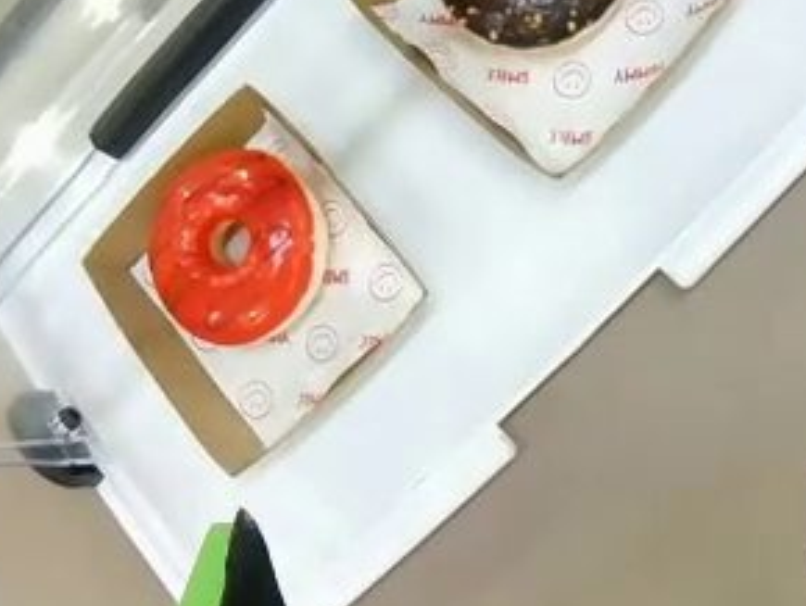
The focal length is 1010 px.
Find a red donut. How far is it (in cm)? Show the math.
Position in the image: (240, 226)
Edge pixels: (237, 151), (237, 346)
Span in the image = 346 − 151 = 195 px
Physical span ≈ 9.3 cm
Depth = focal length × physical span ÷ span in the image = 1010 × 9.3 ÷ 195 = 48.2 cm
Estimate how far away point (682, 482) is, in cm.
42.6
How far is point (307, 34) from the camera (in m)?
0.51
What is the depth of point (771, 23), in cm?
43.9
